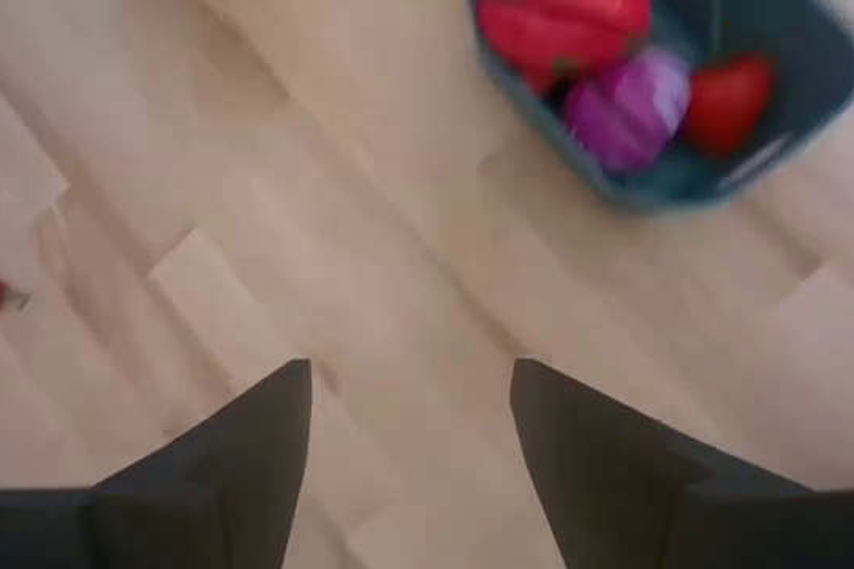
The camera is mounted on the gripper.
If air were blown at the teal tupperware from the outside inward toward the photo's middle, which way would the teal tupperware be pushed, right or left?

Left

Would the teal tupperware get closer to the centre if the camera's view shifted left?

No

